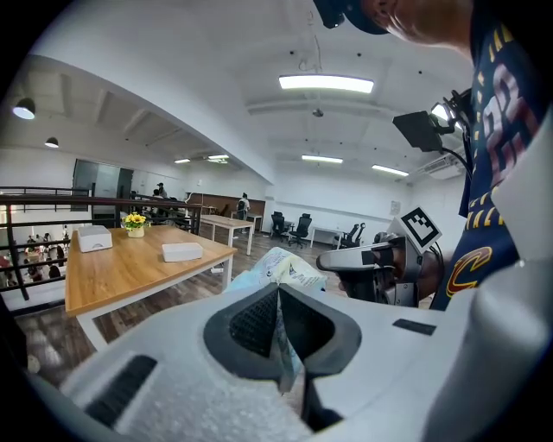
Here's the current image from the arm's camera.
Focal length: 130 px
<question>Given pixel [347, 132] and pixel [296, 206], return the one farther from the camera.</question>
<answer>Pixel [296, 206], it's more distant.</answer>
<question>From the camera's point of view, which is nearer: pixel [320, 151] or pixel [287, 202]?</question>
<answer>Pixel [320, 151] is in front.</answer>
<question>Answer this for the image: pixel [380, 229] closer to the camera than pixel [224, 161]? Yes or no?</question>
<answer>Yes.</answer>
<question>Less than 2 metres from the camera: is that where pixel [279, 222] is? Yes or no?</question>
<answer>No.</answer>
